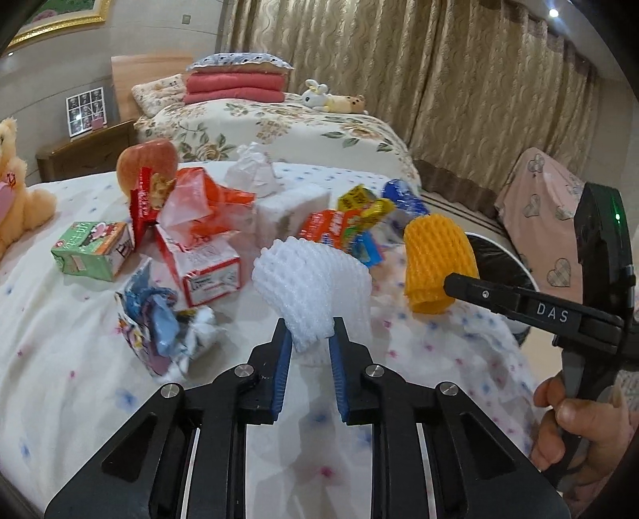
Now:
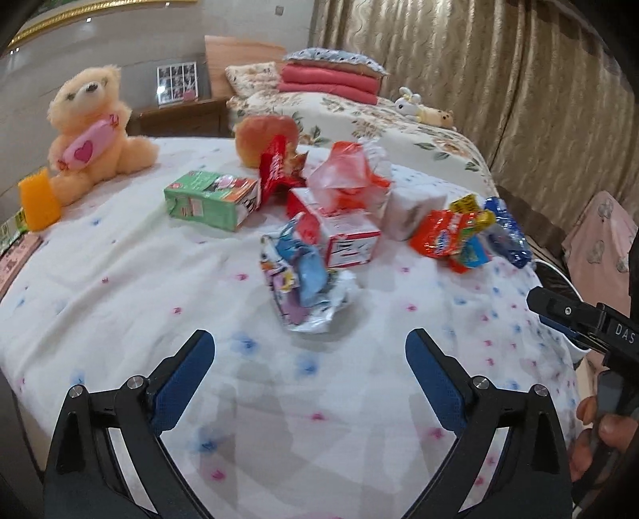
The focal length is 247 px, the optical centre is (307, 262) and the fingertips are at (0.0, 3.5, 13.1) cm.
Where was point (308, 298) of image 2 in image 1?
[164, 350]
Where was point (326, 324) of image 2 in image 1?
[181, 374]
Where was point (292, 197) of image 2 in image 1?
[157, 233]
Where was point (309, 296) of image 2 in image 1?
[163, 348]
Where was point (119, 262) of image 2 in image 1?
[28, 331]
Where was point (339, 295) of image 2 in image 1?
[192, 341]
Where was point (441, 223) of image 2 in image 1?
[321, 226]
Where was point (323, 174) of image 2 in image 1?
[164, 212]
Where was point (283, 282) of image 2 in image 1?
[135, 339]
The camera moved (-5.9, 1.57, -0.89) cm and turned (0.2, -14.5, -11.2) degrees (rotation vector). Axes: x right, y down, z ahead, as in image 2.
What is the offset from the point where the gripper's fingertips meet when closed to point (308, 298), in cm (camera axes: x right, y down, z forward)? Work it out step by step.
Match in image 1: (164, 350)
Lens distortion: too large to triangulate
Depth ≈ 14.4 cm
Right of the camera = (x − centre x) × depth / focal length = (308 − 307) × 14.4 / 247 = 0.1 cm
Down from the camera = (y − centre y) × depth / focal length = (298 − 262) × 14.4 / 247 = 2.1 cm
Offset = (right, down, depth) − fingertips = (0.1, 2.1, 14.4) − (0.0, 3.5, 13.1) = (0.1, -1.4, 1.3) cm
Is that point where the fingertips would close? no
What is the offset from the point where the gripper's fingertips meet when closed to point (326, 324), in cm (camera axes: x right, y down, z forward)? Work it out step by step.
Match in image 1: (181, 374)
Lens distortion: too large to triangulate
Depth ≈ 13.9 cm
Right of the camera = (x − centre x) × depth / focal length = (326 − 307) × 13.9 / 247 = 1.1 cm
Down from the camera = (y − centre y) × depth / focal length = (324 − 262) × 13.9 / 247 = 3.5 cm
Offset = (right, down, depth) − fingertips = (1.1, 3.5, 13.9) − (0.0, 3.5, 13.1) = (1.1, 0.0, 0.8) cm
Is that point where the fingertips would close? maybe
